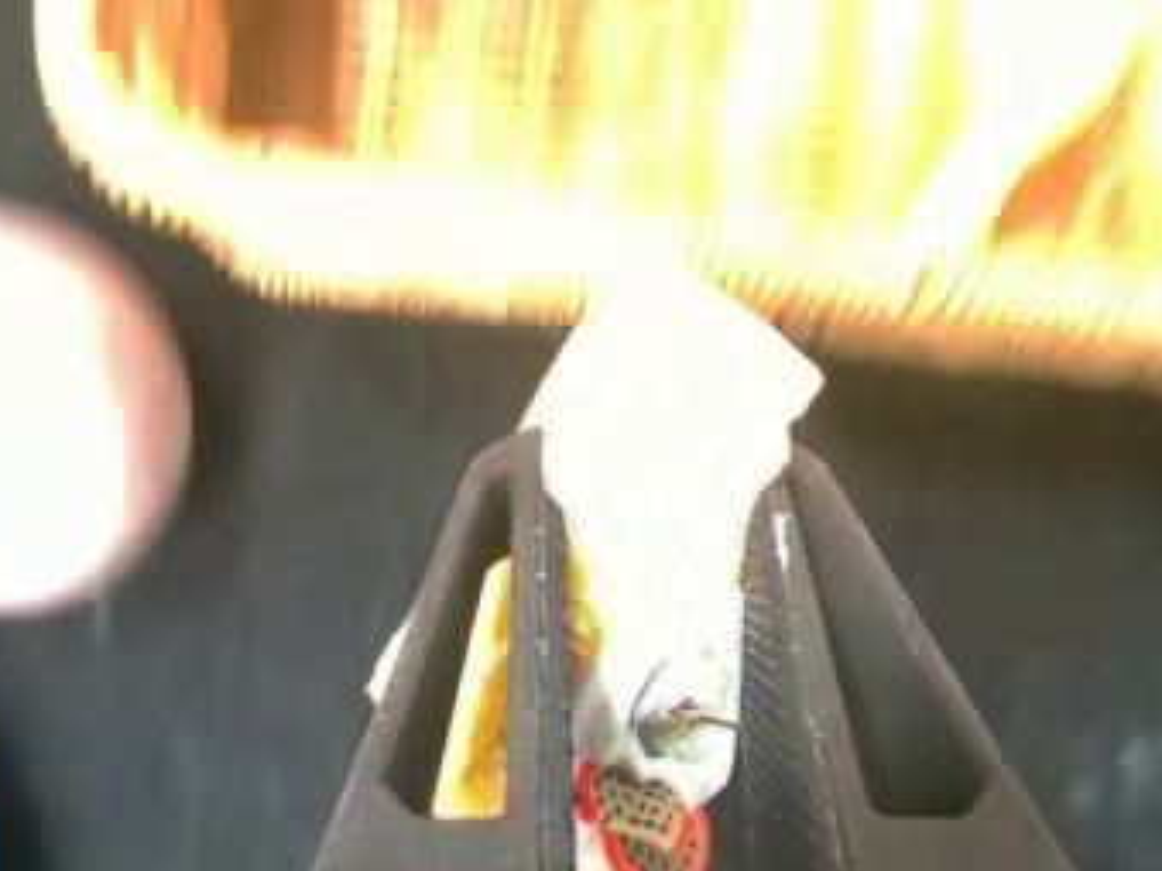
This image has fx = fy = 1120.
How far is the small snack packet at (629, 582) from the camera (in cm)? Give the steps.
Actual span ≈ 5.1 cm
Opposite edges: (590, 753), (699, 282)
Span in the image = √((699 - 590)² + (753 - 282)²) = 483 px
Depth = focal length × actual span / span in the image = 1120 × 5.1 / 483 = 11.8 cm
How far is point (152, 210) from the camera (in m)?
0.231
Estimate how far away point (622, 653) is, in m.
0.118
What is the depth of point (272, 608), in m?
0.235
